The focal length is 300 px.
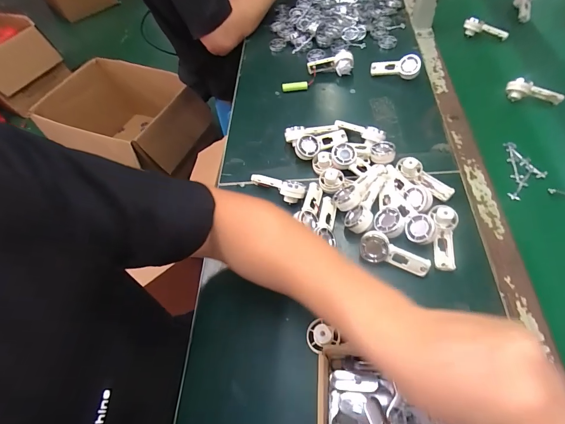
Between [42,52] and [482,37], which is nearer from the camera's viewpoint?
[482,37]

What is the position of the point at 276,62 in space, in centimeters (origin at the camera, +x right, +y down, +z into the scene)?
(-0.9, -33.2, 66.8)

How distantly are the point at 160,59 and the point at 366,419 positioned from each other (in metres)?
1.909

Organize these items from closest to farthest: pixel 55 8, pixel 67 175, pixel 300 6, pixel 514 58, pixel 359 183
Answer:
pixel 67 175
pixel 359 183
pixel 514 58
pixel 300 6
pixel 55 8

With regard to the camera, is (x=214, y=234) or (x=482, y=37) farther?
(x=482, y=37)

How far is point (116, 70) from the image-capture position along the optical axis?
140.5cm

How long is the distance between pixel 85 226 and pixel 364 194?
336 mm

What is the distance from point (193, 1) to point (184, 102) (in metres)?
0.583

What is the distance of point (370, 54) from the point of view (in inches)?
25.29

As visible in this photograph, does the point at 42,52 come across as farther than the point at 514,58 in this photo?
Yes

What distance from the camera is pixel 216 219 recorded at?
0.320 m

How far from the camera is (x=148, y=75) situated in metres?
1.364

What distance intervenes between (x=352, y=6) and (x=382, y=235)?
588 millimetres

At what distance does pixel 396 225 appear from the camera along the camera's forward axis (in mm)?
400

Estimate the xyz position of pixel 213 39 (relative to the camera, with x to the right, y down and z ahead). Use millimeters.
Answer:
(-148, -384, 684)

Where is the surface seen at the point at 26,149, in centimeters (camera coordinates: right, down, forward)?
(-17.0, -4.3, 22.0)

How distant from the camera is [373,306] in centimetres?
23.3

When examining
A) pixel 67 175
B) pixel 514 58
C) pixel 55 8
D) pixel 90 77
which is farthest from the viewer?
pixel 55 8

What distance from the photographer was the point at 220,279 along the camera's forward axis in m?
0.442

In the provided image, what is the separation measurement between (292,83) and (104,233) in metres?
0.473

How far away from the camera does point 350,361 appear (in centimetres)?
34.2

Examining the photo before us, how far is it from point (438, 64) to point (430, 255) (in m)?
0.432

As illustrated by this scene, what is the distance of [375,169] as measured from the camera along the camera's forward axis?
45.1 cm
